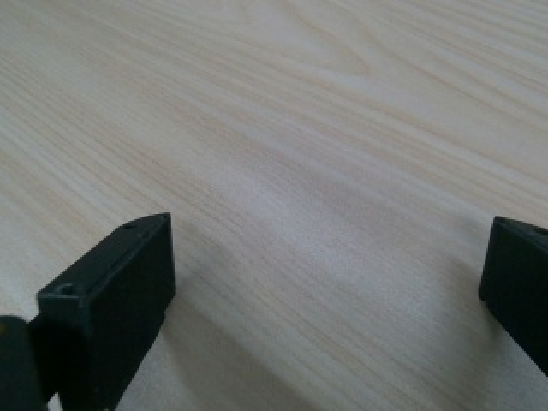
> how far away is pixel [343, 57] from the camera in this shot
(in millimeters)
145 mm
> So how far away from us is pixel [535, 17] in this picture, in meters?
0.152 m
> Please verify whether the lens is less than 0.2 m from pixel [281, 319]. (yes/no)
Yes
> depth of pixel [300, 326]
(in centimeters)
9.8 cm
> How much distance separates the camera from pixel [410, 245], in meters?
0.107 m
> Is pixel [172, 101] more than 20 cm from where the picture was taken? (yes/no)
No
